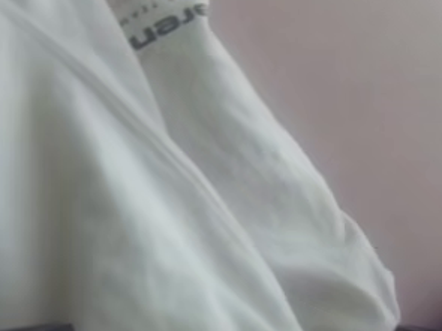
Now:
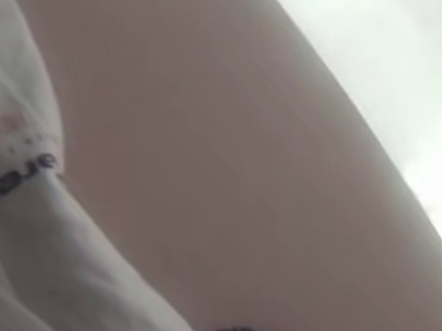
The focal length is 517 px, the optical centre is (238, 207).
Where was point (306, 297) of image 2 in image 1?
[423, 155]
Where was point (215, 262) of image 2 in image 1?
[343, 111]
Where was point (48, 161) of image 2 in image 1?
[202, 9]
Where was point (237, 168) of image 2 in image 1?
[371, 29]
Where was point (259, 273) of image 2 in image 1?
[383, 126]
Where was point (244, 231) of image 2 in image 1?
[373, 87]
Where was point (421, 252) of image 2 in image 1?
out of view
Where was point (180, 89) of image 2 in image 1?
out of view
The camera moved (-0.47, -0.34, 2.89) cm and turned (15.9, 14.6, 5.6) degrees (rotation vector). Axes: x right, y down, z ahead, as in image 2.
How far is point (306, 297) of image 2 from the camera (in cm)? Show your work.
Same point in image 1: (423, 155)
Lens distortion: too large to triangulate
Depth ≈ 29.7 cm
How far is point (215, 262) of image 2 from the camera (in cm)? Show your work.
Same point in image 1: (343, 111)
Lens distortion: small
Corrected for the turn = (343, 111) rotated by (-15.9, -14.6, -5.6) degrees = (206, 254)
Disparity in x = 206 - 215 = -9 px, too small to triangulate
Depth ≈ 26.7 cm
